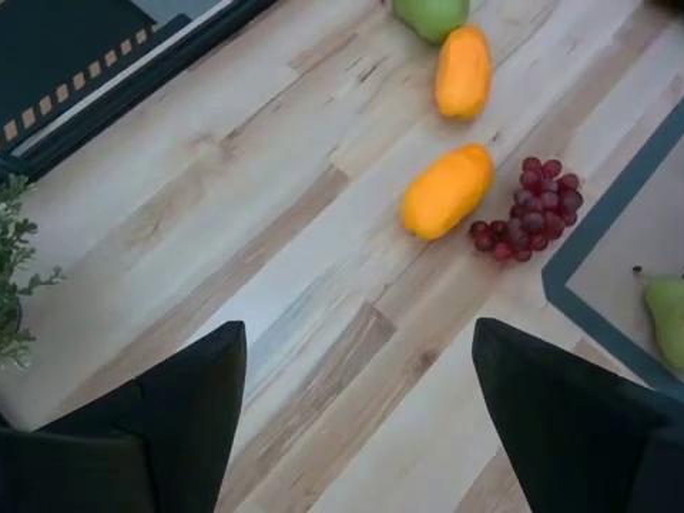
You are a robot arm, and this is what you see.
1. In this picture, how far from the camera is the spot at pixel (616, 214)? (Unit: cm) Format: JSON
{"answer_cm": 49.1}
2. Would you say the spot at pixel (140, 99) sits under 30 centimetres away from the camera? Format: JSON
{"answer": false}
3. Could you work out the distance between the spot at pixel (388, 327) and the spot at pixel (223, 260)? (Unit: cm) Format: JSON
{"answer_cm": 16.7}
